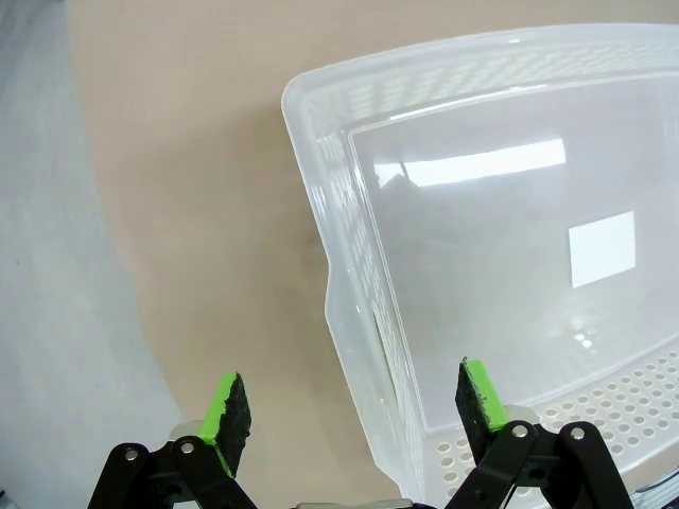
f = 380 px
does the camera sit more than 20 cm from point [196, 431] nope
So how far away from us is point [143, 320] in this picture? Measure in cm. around 20.8 cm
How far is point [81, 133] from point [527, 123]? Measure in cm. around 24.3 cm
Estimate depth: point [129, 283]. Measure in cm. around 20.2 cm
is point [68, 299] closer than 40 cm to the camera yep
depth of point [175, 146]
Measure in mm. around 179 mm
